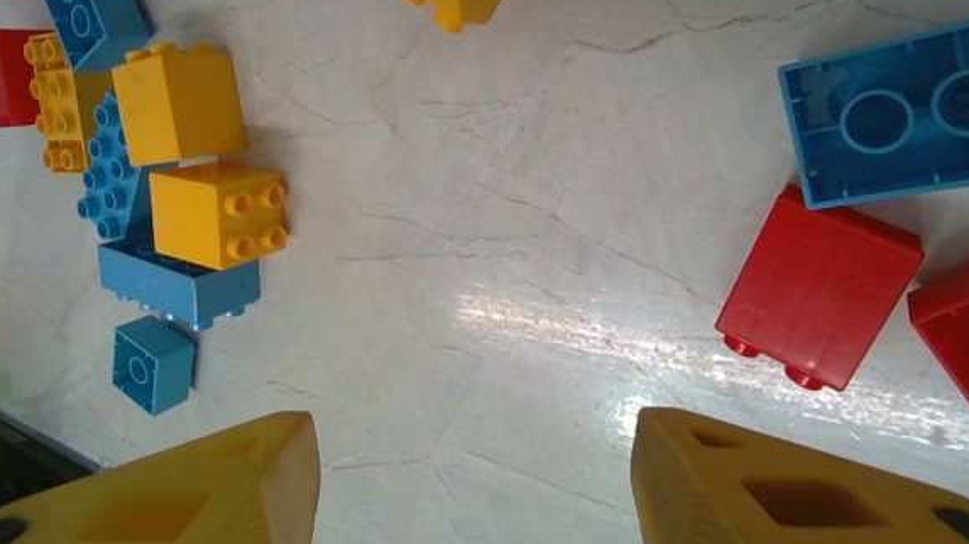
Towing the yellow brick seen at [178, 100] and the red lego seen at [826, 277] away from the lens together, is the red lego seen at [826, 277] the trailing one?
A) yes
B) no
A
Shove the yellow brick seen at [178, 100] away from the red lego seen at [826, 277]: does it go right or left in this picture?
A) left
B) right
A
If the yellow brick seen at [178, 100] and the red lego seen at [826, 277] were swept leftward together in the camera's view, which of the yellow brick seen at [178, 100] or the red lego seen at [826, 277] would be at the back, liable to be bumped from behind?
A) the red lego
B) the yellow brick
A
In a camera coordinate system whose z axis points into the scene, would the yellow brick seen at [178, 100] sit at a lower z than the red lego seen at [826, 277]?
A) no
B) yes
A
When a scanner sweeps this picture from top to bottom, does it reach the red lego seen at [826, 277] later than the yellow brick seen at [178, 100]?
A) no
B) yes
B
